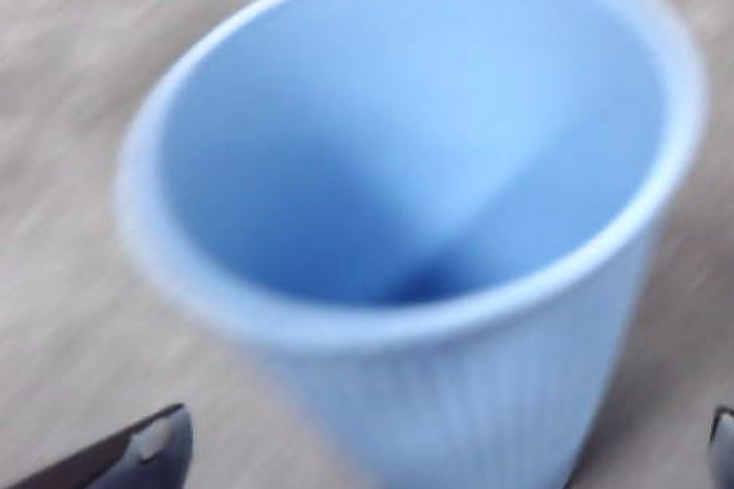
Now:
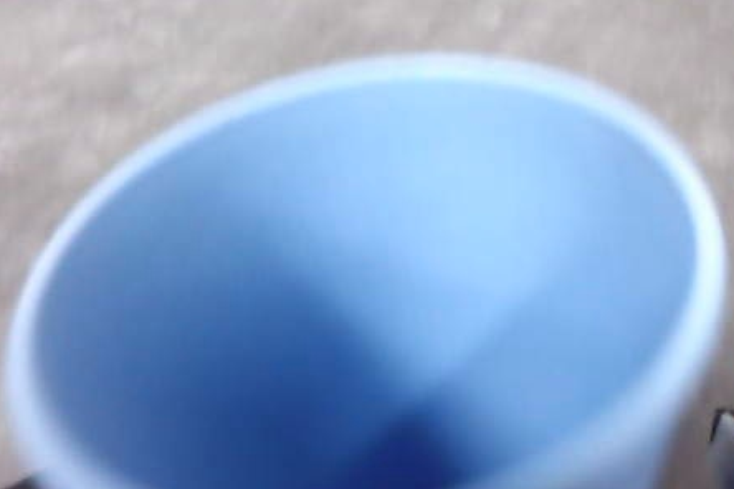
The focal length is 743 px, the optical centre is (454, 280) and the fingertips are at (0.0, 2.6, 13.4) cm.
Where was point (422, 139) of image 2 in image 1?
[437, 21]
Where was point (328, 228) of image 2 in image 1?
[356, 102]
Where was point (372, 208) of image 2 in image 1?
[393, 84]
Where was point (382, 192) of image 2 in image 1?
[402, 69]
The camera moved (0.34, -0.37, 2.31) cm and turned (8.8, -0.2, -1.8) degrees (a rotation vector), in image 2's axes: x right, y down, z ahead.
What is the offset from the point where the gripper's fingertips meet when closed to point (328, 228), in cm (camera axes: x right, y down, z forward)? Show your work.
In image 1: (356, 102)
Lens distortion: small
Corrected for the turn = (356, 102) rotated by (-8.8, 0.2, 1.8) degrees = (365, 216)
Disparity in x = 365 - 328 = 37 px
Pixels from centre = 365 - 454 = -89 px
Depth = (focal length * move right - pixels from centre * move ahead) / disparity = (743 * 0.34 - (-89) * 2.31) / 37 = (252.62 - (-205.59)) / 37 = 458.21 / 37 = 12.4 cm
Right of the camera = (x - centre x) * depth / focal length = (328 - 454) * 12.4 / 743 = -2.1 cm
Down from the camera = (y - centre y) * depth / focal length = (228 - 280) * 12.4 / 743 = -0.9 cm
Offset = (right, down, depth) - fingertips = (-2.1, -0.9, 12.4) - (0.0, 2.6, 13.4) = (-2.1, -3.5, -1.0) cm
Is that point where the fingertips would close? no
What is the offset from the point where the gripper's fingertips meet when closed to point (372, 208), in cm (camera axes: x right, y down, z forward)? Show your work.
In image 1: (393, 84)
Lens distortion: small
Corrected for the turn = (393, 84) rotated by (-8.8, 0.2, 1.8) degrees = (402, 201)
Disparity in x = 402 - 372 = 30 px
Pixels from centre = 402 - 454 = -52 px
Depth = (focal length * move right - pixels from centre * move ahead) / disparity = (743 * 0.34 - (-52) * 2.31) / 30 = (252.62 - (-120.12)) / 30 = 372.74 / 30 = 12.4 cm
Right of the camera = (x - centre x) * depth / focal length = (372 - 454) * 12.4 / 743 = -1.4 cm
Down from the camera = (y - centre y) * depth / focal length = (208 - 280) * 12.4 / 743 = -1.2 cm
Offset = (right, down, depth) - fingertips = (-1.4, -1.2, 12.4) - (0.0, 2.6, 13.4) = (-1.4, -3.8, -1.0) cm
Is that point where the fingertips would close? no
